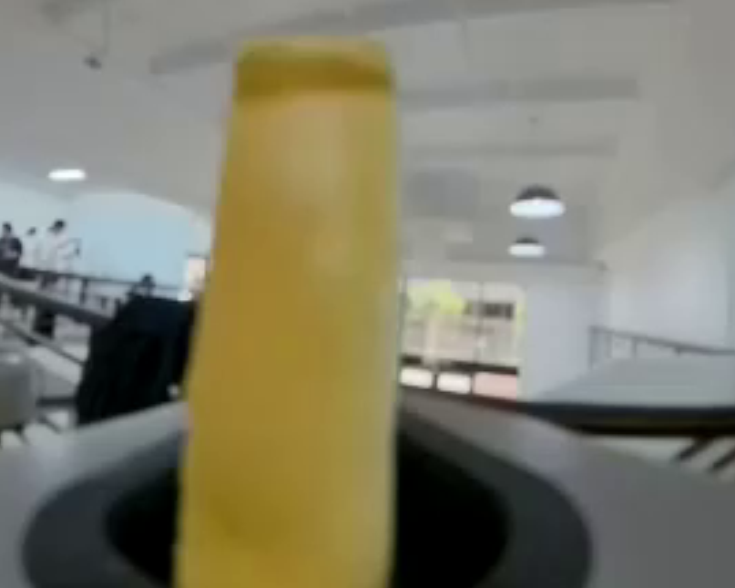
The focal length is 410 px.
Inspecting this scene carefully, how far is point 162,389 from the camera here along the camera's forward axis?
0.95 meters

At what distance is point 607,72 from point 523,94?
88.4 centimetres

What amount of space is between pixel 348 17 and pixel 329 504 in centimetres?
400.6

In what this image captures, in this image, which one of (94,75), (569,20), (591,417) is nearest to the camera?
(591,417)

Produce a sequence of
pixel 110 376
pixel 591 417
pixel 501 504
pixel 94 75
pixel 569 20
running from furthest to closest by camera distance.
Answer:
pixel 94 75 → pixel 569 20 → pixel 110 376 → pixel 591 417 → pixel 501 504

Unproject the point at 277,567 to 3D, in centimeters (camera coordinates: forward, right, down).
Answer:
(7.5, -1.6, 5.4)

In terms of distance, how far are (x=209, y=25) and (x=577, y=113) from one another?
13.318ft

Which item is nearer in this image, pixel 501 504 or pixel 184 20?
pixel 501 504

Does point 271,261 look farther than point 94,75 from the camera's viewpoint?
No

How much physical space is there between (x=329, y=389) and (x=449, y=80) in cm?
455.3

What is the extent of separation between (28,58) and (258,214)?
547.4 centimetres

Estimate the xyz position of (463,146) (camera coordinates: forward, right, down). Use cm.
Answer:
(521.0, 131.4, -191.2)

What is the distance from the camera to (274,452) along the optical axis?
75 millimetres

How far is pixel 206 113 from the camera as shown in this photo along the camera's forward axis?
189.11 inches

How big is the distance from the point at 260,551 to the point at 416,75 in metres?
4.48

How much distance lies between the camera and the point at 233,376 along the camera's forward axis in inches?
2.92

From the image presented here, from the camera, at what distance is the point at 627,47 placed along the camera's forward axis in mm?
3037

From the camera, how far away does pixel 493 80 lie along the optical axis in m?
3.86

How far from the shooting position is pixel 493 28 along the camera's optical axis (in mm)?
3071

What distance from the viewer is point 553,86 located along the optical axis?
12.424ft

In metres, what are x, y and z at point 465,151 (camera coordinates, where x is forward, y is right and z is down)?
(5.296, 1.367, -1.864)

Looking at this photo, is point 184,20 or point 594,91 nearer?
point 184,20

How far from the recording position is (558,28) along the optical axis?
116.40 inches
